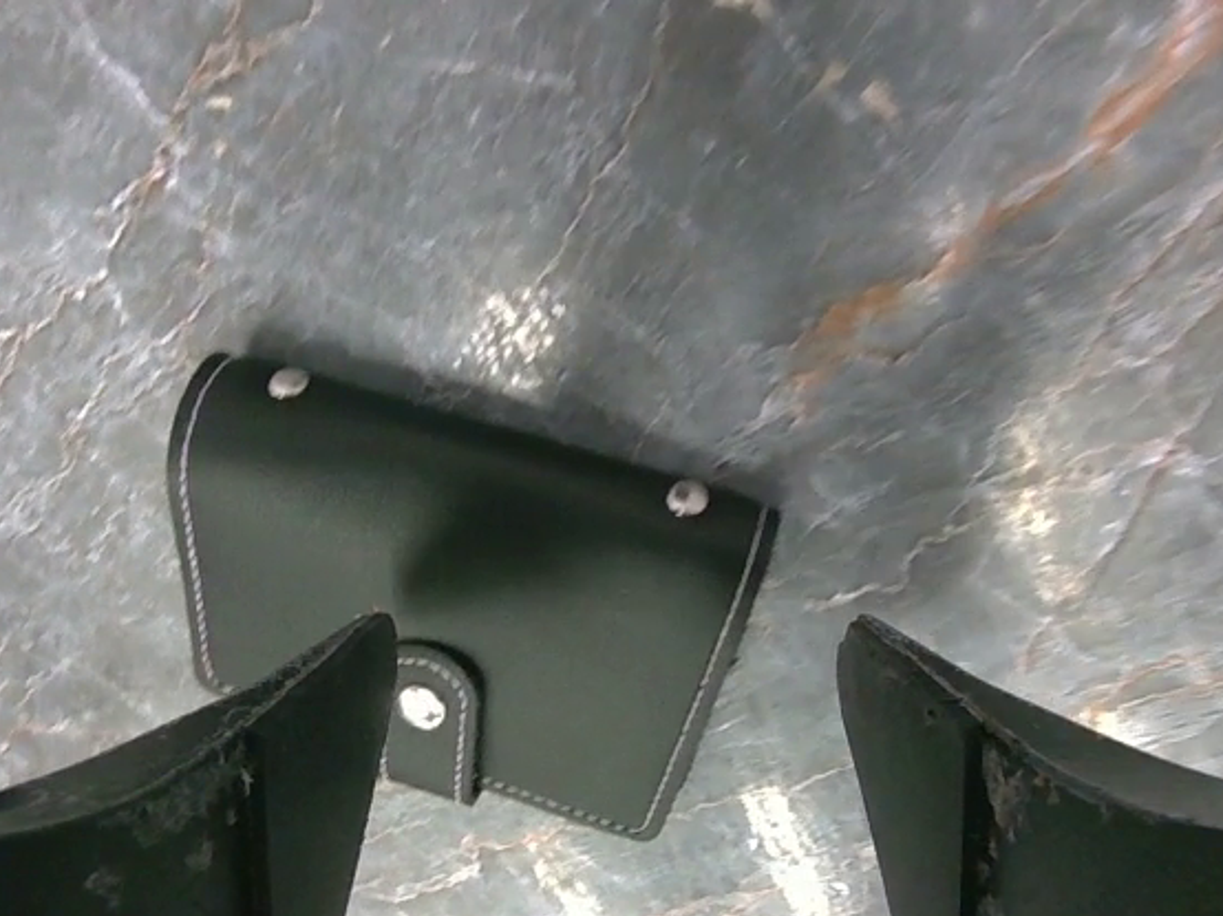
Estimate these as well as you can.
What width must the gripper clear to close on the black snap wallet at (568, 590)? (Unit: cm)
around 11 centimetres
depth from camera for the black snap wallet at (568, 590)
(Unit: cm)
around 15 centimetres
